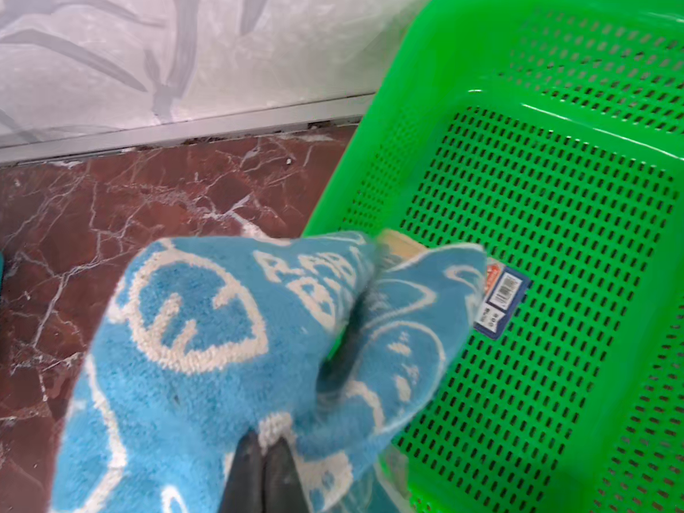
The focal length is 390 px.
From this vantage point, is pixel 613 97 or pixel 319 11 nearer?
pixel 319 11

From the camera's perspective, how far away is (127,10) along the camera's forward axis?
279 mm

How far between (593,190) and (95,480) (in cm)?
38.5

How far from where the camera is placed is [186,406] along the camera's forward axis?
0.087 m

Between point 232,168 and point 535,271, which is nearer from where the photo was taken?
point 535,271

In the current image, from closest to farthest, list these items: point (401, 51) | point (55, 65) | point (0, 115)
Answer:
point (401, 51) → point (55, 65) → point (0, 115)

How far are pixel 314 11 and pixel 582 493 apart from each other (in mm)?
385

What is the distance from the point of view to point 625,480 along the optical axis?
12.10 inches

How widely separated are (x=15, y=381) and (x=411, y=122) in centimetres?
47.7

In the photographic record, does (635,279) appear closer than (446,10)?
No

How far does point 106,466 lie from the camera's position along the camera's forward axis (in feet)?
0.288

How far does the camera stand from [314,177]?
0.385 meters

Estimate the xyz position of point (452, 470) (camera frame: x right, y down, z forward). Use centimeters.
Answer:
(7.8, 15.1, 33.0)

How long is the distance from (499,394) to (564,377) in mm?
46

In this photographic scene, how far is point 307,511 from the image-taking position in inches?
2.83

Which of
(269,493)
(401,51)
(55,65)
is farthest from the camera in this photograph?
(55,65)

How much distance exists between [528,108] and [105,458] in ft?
1.280

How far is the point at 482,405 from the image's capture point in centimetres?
33.6

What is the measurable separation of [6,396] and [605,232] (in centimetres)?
59.0

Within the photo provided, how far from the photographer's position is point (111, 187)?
40.2 centimetres

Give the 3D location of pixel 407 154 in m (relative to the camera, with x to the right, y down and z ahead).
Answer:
(0.051, -0.082, 0.344)

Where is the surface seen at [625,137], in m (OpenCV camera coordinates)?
(0.217, -0.091, 0.360)

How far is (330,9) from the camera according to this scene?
31.0cm
